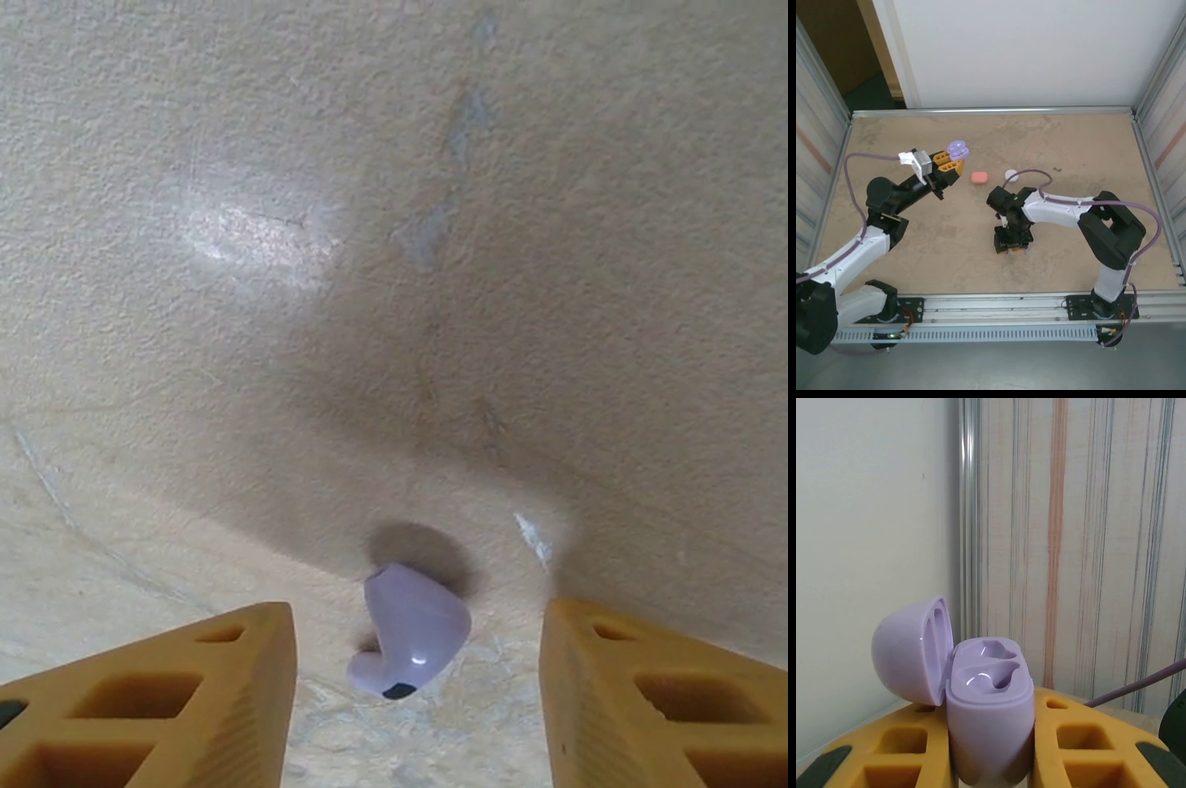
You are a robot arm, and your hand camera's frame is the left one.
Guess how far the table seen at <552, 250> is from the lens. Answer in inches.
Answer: 2.7 in
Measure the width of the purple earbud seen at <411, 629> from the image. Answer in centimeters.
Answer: 1.3 cm
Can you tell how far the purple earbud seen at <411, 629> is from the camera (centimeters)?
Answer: 9.0 cm
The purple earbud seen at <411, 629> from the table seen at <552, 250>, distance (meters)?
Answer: 0.054 m
